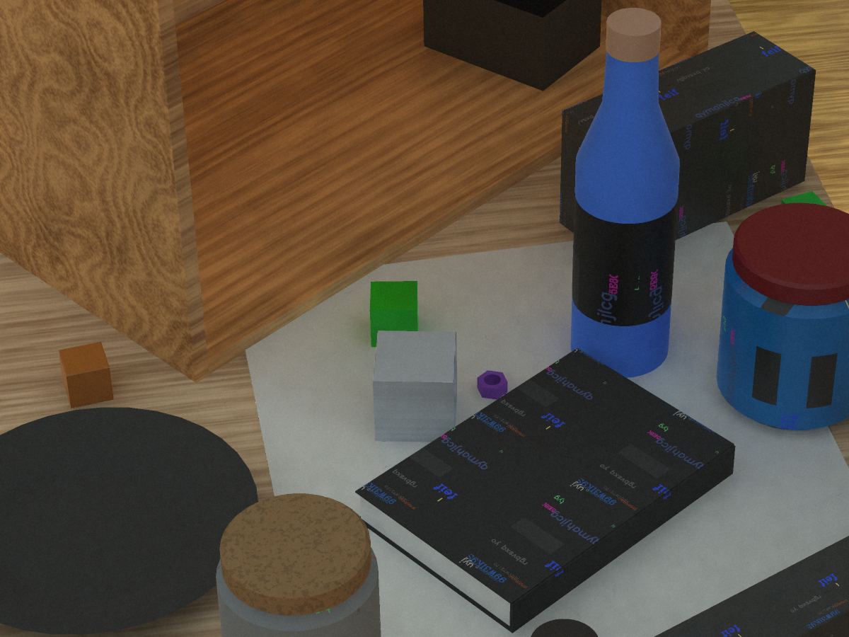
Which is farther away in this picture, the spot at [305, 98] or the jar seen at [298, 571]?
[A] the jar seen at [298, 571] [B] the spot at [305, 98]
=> B
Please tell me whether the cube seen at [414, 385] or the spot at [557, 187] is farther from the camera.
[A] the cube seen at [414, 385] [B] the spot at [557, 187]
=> B
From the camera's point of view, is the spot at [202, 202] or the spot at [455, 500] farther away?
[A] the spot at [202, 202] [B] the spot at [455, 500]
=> A
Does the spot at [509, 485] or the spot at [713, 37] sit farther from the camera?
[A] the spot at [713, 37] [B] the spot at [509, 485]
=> A
